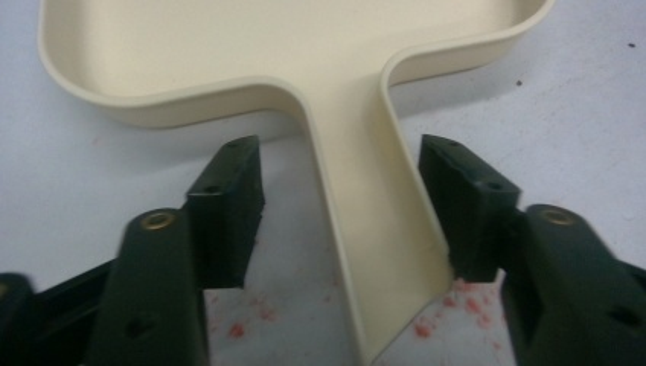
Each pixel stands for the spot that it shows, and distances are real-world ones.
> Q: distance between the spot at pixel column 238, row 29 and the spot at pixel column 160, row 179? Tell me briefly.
About 7 cm apart.
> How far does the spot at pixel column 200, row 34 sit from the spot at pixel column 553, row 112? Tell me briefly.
roughly 14 cm
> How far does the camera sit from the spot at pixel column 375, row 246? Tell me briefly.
10 cm.
